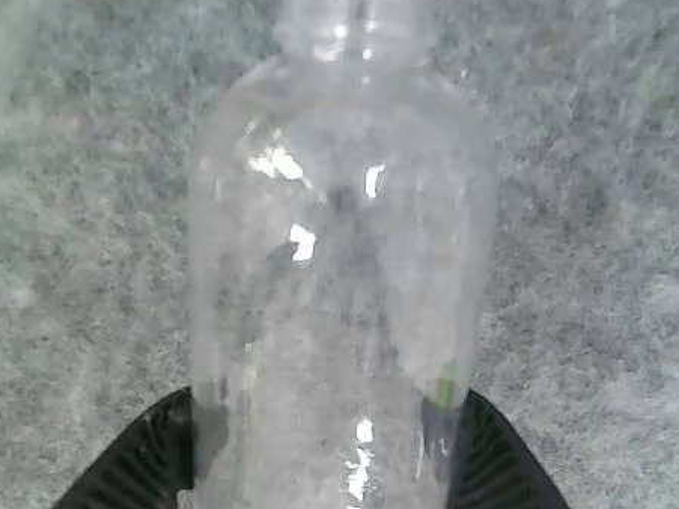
How far off is point (216, 139) from whoever took this picture? A rough figure will do.
12cm
From the camera, how far is point (208, 5)? A rough figure will do.
12cm
Is point (157, 190) more than 8.8cm from where the picture was taken?
Yes
How far apart, point to point, are point (297, 354) and point (208, 5)? A rough figure will do.
6cm
what is distance of point (164, 491) to the camera
A rough figure will do.
10cm
